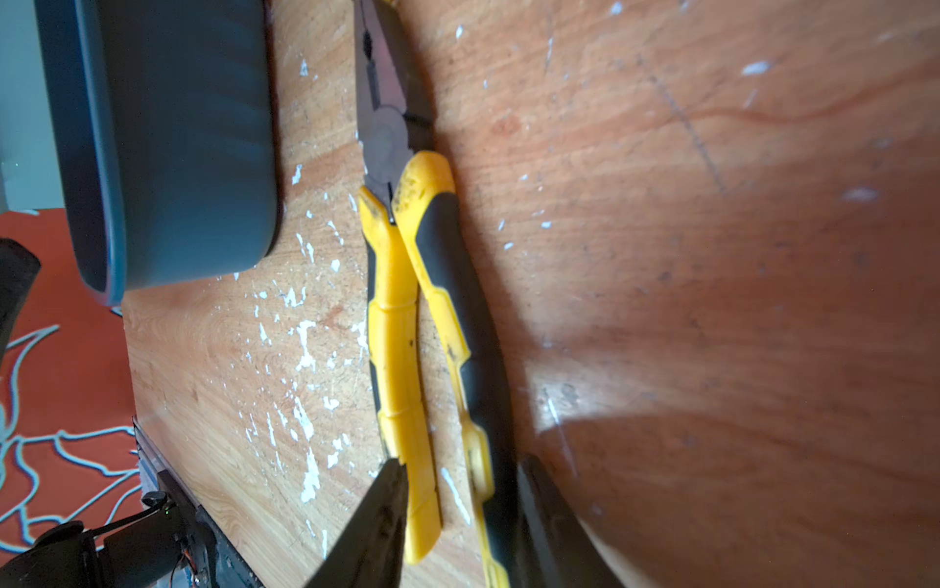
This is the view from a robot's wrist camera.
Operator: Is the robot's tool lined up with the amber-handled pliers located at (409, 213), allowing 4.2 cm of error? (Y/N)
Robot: N.
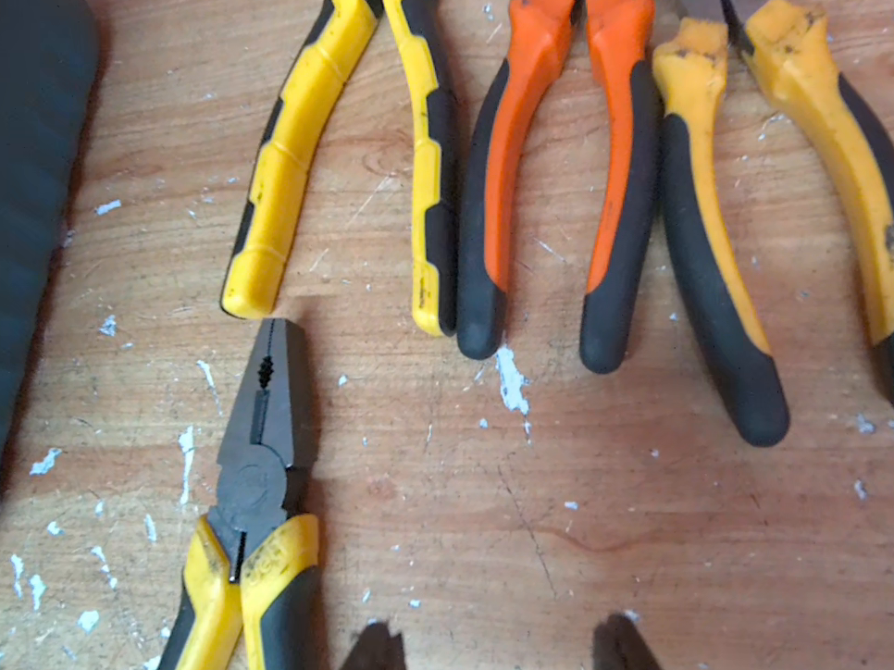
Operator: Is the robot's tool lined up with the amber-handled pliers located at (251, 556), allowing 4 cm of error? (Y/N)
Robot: N.
